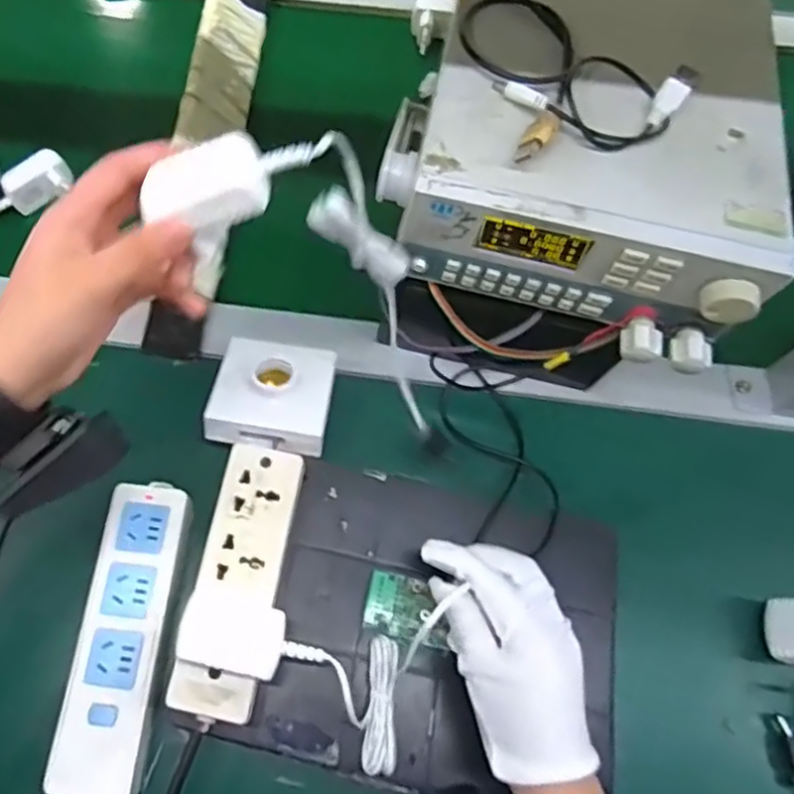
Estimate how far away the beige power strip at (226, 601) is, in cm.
45.0
